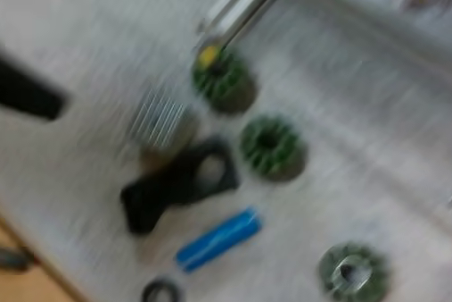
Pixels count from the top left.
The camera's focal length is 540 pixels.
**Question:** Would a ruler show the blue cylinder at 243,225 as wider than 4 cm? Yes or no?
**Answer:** No.

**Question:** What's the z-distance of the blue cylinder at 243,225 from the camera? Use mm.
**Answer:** Roughly 379 mm from the viewpoint.

